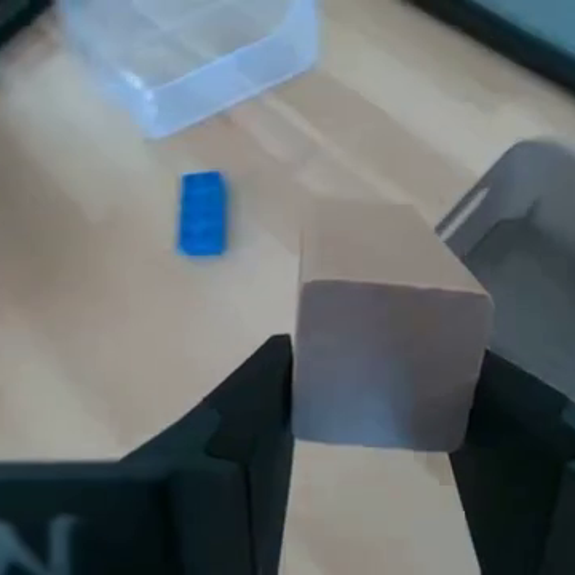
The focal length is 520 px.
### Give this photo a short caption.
A gripper holding a block-like object over a wooden tabletop.

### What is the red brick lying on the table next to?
The brick is blue, not red.

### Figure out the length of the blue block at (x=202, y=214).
6.7 cm

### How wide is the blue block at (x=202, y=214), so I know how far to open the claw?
3.6 cm

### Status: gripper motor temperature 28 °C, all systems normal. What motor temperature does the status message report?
The gripper motor is at 28 °C.

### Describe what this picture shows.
A dark gripper holds a box-shaped object above a light wooden surface, with a small brick, a clear plastic container and a grey tray nearby.

